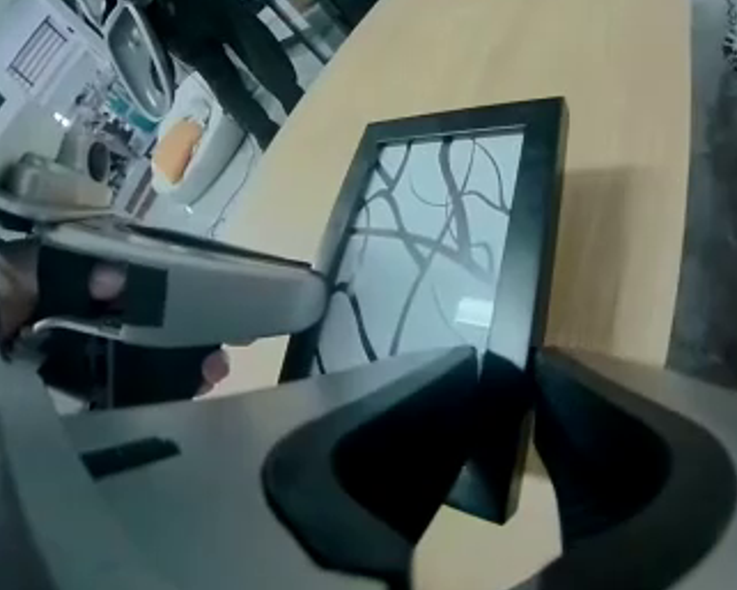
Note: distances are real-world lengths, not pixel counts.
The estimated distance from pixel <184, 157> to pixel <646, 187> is 229.0 cm.
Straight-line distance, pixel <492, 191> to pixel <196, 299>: 11.0 cm.
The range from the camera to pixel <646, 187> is 12.2 cm.
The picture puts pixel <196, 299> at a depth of 11.9 cm.
